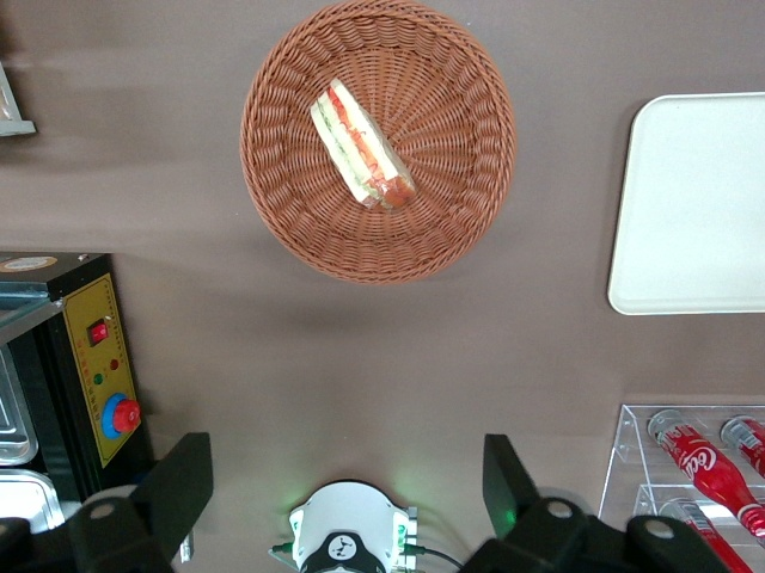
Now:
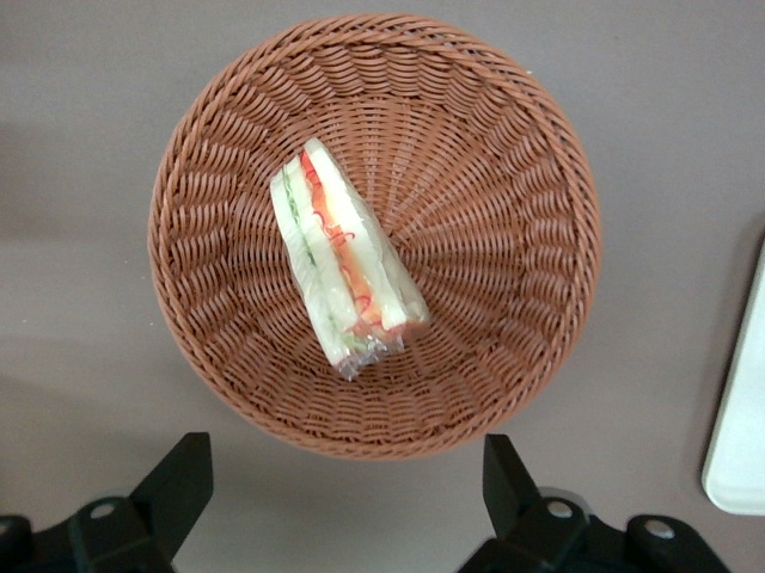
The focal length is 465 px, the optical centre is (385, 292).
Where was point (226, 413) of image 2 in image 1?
[289, 272]
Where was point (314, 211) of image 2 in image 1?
[341, 122]
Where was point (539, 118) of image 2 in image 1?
[470, 54]
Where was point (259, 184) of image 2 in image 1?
[302, 112]
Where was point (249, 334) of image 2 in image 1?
[302, 213]
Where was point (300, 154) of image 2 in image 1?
[327, 89]
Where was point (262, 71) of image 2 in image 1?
[303, 39]
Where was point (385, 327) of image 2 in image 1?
[387, 179]
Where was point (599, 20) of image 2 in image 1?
out of view
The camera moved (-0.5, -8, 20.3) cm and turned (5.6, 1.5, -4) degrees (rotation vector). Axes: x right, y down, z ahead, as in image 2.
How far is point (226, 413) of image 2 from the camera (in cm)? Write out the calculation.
In image 1: (289, 272)
Lens distortion: small
Without the rotation = (289, 272) rotated by (-5.6, -1.5, 4) degrees = (276, 310)
Disparity in y = 310 - 413 = -103 px
Pixels from centre = 310 - 292 = 18 px
Depth = (focal length * move down - pixels from centre * move ahead) / disparity = (465 * (-8) - 18 * 20.3) / (-103) = (-3720 - 365.4) / (-103) = -4085.4 / (-103) = 39.7 cm
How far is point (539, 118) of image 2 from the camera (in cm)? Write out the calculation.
In image 1: (470, 54)
Lens distortion: small
Without the rotation = (470, 54) rotated by (-5.6, -1.5, 4) degrees = (468, 115)
Disparity in x = 468 - 539 = -71 px
Pixels from centre = 468 - 385 = 83 px
Depth = (focal length * move right - pixels from centre * move ahead) / disparity = (465 * (-0.5) - 83 * 20.3) / (-71) = (-232.5 - 1684.9) / (-71) = -1917.4 / (-71) = 27.0 cm
